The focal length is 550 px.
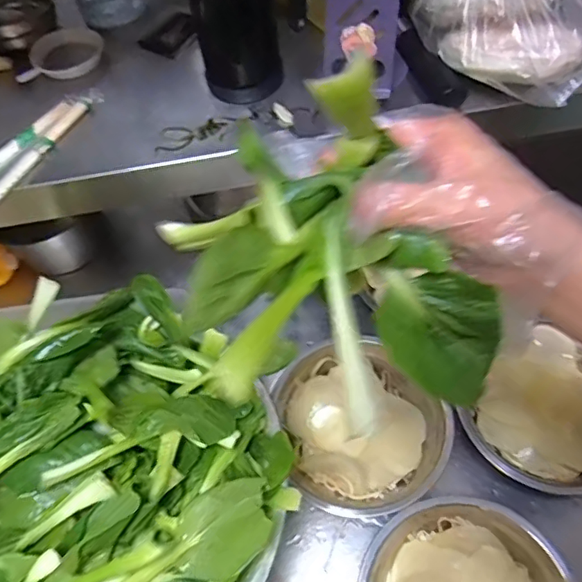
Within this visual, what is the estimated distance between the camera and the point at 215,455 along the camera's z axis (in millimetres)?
420

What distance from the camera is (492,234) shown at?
0.801 ft

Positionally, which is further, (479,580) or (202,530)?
(479,580)

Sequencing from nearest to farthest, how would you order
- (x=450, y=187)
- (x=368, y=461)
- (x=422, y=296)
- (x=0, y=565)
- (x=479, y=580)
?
(x=450, y=187), (x=422, y=296), (x=0, y=565), (x=479, y=580), (x=368, y=461)

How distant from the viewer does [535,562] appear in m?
0.505

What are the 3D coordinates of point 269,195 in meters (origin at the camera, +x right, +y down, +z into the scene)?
(-0.009, -0.041, 0.238)

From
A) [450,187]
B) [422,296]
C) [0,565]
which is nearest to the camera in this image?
[450,187]

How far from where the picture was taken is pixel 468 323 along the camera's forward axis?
27.2 centimetres

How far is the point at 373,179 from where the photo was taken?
248 mm

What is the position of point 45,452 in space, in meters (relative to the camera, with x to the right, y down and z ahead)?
(-0.165, 0.109, 0.372)

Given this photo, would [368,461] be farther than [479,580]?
Yes

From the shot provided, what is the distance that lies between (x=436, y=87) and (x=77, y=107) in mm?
324

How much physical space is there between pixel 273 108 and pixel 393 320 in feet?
0.932

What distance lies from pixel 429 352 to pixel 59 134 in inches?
15.51

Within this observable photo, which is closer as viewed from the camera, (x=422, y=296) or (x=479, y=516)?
(x=422, y=296)

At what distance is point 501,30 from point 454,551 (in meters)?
0.463

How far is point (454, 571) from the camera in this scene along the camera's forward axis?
0.509 metres

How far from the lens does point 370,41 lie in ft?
1.496

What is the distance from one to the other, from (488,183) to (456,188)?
1.8 centimetres

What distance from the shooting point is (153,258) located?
2.890ft

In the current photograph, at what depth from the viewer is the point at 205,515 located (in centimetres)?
37.0

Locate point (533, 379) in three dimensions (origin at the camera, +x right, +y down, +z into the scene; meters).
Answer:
(0.254, 0.092, 0.568)

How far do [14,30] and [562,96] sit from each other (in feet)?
1.713
